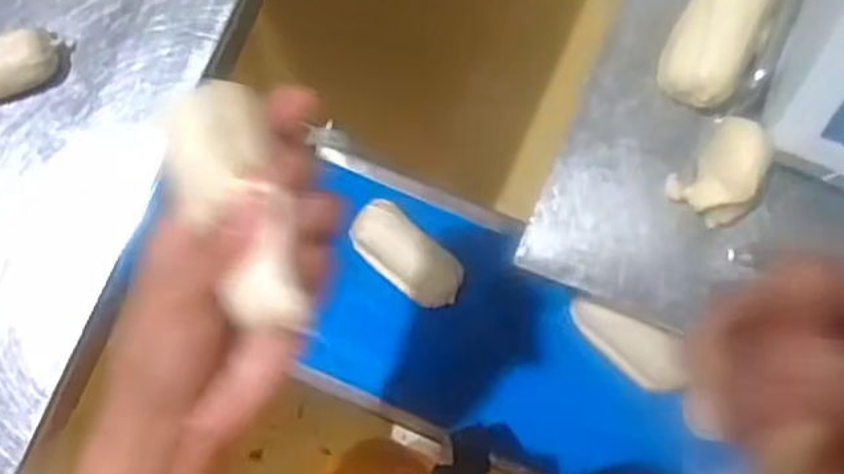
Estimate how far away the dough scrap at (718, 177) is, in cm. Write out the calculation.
Edge pixels: (763, 127), (693, 212)
True size ≈ 5.6 cm
Size in the image = sqrt((763 - 693)^2 + (212 - 127)^2) = 110 px
Focal length ≈ 820 px
Depth = focal length * true size / size in the image = 820 * 5.6 / 110 = 41.7 cm
